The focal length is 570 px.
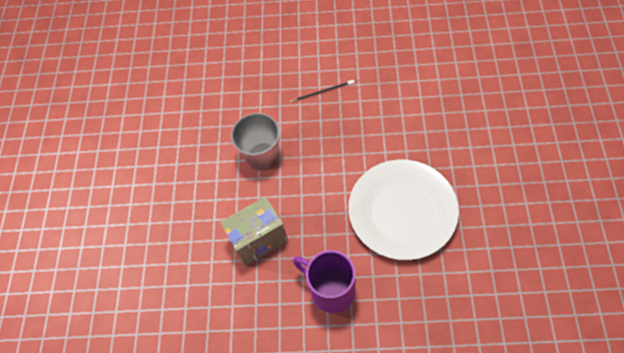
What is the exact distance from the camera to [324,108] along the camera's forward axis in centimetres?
117.2

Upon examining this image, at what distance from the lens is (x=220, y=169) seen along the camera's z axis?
1126 millimetres

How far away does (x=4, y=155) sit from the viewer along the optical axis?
118.0cm

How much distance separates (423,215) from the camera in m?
1.05

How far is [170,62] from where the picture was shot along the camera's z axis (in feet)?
4.13

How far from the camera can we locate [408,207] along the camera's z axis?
41.54 inches

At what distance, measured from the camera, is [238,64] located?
4.072ft

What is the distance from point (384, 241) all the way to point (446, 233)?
0.11 meters

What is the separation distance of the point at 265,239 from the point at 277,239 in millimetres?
34

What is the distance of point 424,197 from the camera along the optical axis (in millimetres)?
1062

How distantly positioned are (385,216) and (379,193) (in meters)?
0.05

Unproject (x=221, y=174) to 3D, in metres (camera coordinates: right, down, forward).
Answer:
(-0.177, -0.003, 1.121)

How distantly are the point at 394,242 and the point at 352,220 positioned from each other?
8.5cm

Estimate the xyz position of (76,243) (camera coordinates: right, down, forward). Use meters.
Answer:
(-0.440, 0.125, 1.079)

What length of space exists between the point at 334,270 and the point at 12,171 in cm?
68.3

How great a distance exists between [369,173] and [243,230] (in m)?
0.26

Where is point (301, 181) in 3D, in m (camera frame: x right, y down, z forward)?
(-0.020, 0.009, 1.101)

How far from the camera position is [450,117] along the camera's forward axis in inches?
44.85
